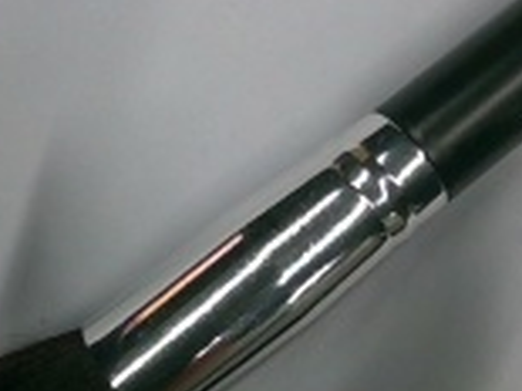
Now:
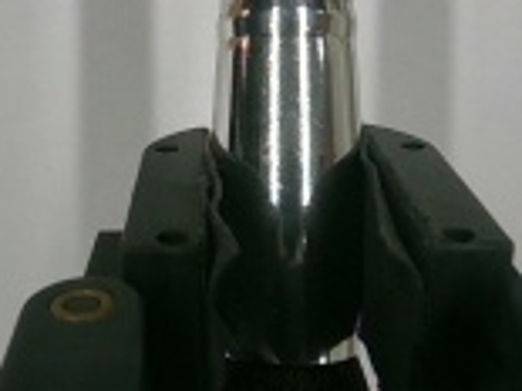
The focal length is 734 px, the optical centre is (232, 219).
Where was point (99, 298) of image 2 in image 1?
on the gripper
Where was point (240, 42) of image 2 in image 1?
moved
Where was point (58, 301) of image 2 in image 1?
on the gripper
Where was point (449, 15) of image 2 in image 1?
out of view
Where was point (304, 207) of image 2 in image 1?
moved
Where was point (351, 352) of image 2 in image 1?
moved
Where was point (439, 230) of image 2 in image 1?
on the gripper
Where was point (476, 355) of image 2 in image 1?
on the gripper
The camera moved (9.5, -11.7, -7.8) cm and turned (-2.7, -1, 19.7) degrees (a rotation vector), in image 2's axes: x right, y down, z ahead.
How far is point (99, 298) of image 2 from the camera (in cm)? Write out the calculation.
Same point in image 1: it moves with the camera, so can't triangulate
Depth by eye ≈ 7.6 cm
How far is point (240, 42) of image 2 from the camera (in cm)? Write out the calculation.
Same point in image 1: it moved, so can't triangulate
Depth by eye ≈ 8.5 cm
